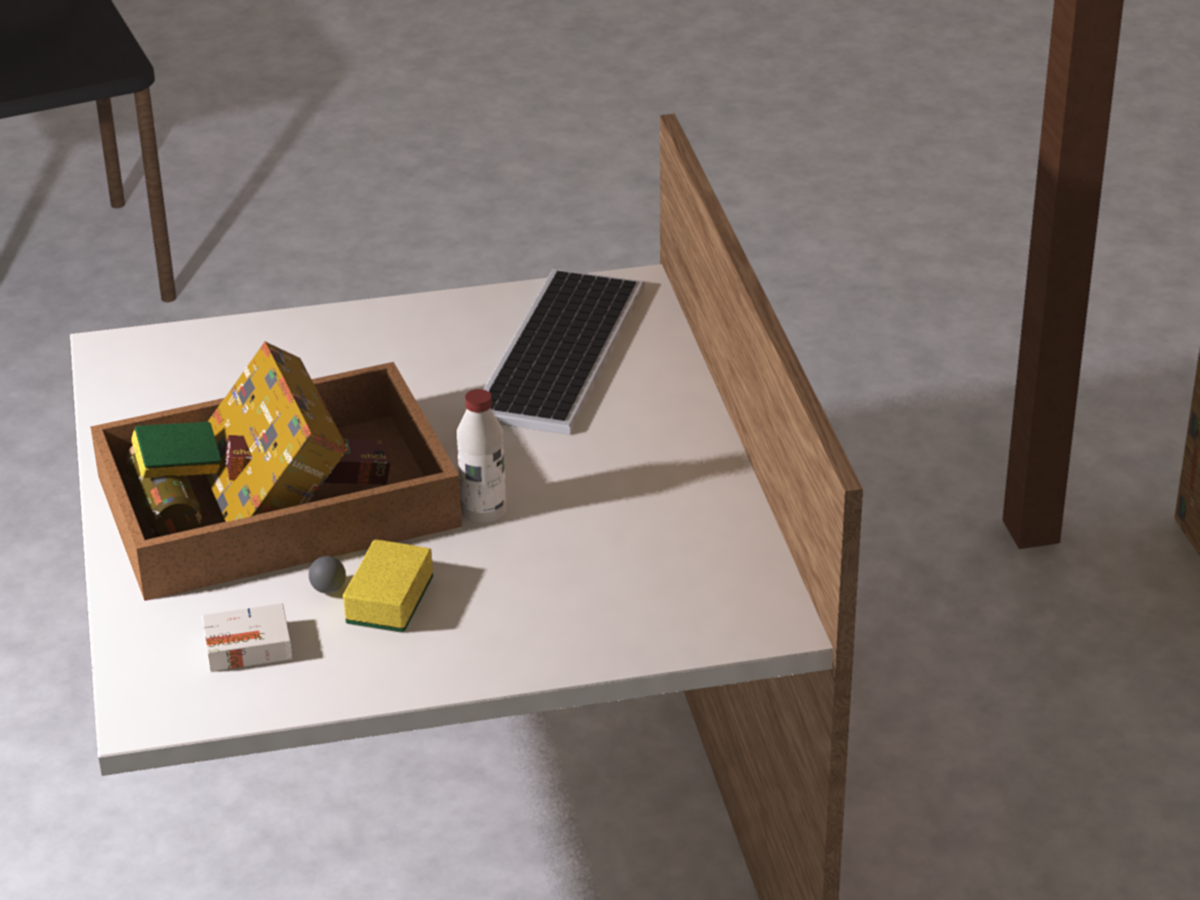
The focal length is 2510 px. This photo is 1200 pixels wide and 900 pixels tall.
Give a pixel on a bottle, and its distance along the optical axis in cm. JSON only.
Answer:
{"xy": [481, 460], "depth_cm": 291.1}

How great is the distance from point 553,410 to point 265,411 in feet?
1.259

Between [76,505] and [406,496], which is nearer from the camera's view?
[406,496]

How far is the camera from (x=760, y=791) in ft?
10.650

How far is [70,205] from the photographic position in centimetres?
490.0

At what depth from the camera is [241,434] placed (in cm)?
295.7

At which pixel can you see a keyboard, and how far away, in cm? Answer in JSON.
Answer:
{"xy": [561, 350], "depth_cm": 323.9}

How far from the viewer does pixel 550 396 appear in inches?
123.99

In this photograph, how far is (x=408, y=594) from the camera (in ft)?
9.158

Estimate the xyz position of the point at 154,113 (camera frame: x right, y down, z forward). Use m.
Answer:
(-0.926, -0.699, 5.212)

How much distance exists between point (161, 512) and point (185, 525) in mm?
36

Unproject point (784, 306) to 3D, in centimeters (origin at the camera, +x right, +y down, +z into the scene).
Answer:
(33.6, -26.1, 456.3)

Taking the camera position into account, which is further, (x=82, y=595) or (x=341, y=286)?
(x=341, y=286)

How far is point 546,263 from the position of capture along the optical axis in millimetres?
4698

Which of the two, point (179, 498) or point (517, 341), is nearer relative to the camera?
point (179, 498)

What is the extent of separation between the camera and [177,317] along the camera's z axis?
14.954 feet

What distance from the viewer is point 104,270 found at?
15.410ft

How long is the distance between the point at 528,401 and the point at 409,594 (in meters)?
0.433

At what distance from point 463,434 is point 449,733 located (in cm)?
84.0
